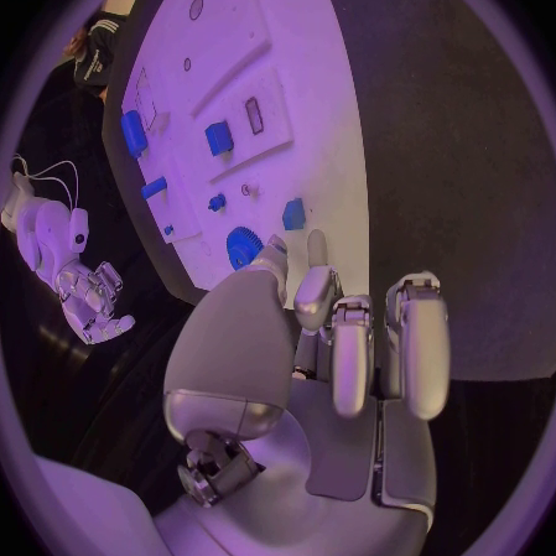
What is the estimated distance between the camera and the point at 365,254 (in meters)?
0.134

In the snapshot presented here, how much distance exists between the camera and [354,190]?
0.371ft

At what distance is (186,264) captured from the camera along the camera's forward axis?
334 mm

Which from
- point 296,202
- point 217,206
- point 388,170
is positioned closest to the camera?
point 388,170

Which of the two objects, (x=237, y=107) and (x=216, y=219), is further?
(x=216, y=219)

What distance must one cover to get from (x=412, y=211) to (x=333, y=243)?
71mm

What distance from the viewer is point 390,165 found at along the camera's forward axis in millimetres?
92

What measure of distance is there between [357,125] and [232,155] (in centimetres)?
11.1

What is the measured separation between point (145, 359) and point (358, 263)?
3.389 feet

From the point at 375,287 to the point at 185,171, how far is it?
255 mm

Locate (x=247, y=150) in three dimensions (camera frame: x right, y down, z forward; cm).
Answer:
(-2.8, -9.0, 13.1)

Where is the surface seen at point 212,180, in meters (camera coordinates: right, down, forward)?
(-0.077, -0.091, 0.176)

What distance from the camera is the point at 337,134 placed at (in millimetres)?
98

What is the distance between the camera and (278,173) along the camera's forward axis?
0.452ft

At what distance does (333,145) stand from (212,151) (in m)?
0.101

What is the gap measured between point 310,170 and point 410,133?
79mm

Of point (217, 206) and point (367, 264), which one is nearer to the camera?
point (367, 264)

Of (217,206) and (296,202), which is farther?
(217,206)

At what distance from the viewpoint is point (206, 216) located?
217 mm

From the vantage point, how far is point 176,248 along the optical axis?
1.055ft

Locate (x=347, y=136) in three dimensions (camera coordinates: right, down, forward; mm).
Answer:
(48, -80, 96)

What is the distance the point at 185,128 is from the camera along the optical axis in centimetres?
15.4

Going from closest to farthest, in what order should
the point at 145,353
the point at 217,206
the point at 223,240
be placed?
the point at 217,206 → the point at 223,240 → the point at 145,353
